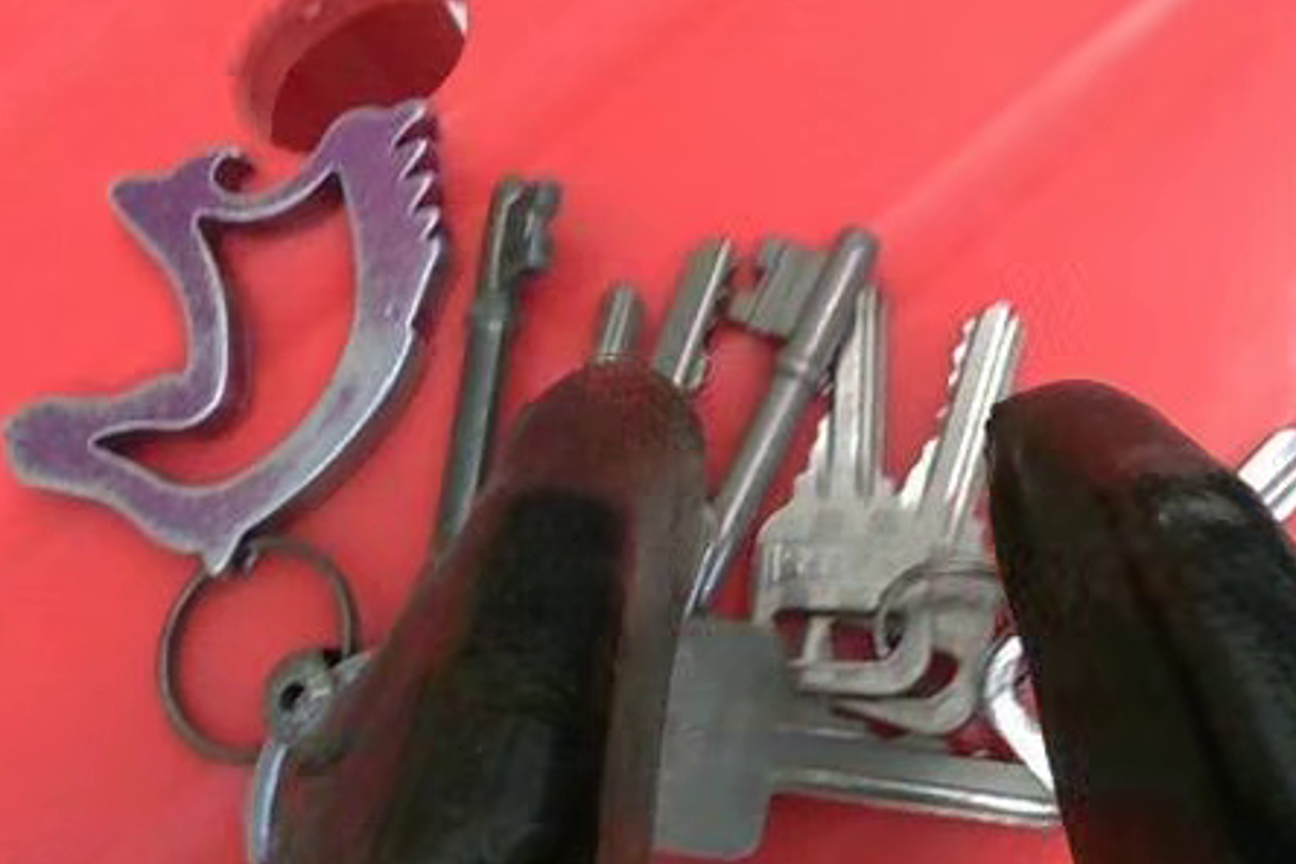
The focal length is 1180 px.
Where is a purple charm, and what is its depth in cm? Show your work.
Location: (378, 153)
Opposite edges: (146, 531), (327, 129)
Size in pixels = sqrt((327 - 146)**2 + (531 - 129)**2) = 441 px
Physical size ~ 5.0 cm
Depth = focal length * physical size / size in pixels = 1180 * 5.0 / 441 = 13.4 cm
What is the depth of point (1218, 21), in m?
0.143
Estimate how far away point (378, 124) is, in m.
0.139
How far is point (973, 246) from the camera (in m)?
0.136
